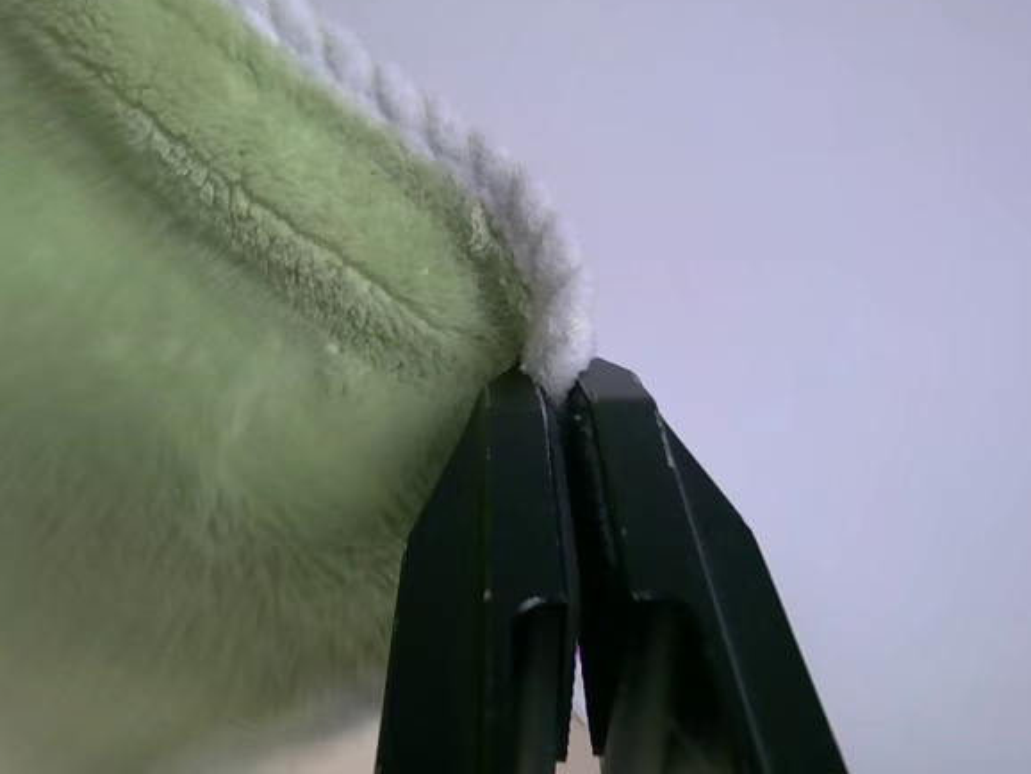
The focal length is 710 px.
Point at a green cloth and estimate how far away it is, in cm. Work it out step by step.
Position in the image: (213, 318)
Opposite edges: (220, 2), (220, 730)
Size in the image = 730 - 2 = 728 px
Actual size ≈ 10.1 cm
Distance from the camera = focal length · actual size / size in the image = 710 · 10.1 / 728 = 9.9 cm
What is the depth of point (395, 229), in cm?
9.6
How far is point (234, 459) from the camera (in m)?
0.097
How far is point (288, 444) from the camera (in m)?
0.097
